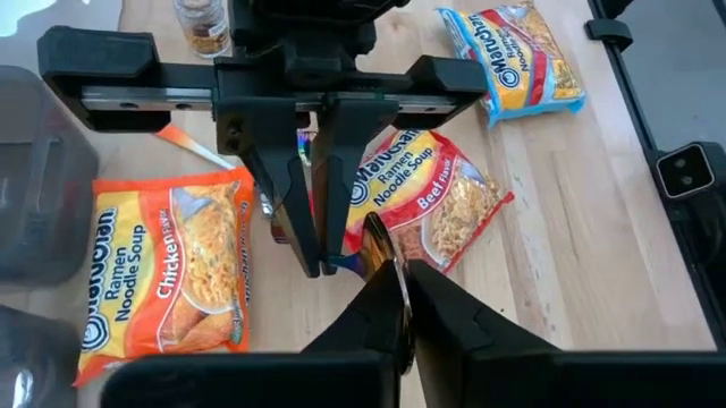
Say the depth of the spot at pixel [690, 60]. Roughly 167.1 cm
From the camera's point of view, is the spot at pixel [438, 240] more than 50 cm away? No
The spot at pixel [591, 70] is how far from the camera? Roughly 42.2 cm
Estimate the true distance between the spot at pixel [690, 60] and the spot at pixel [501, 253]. Roughly 204.7 cm
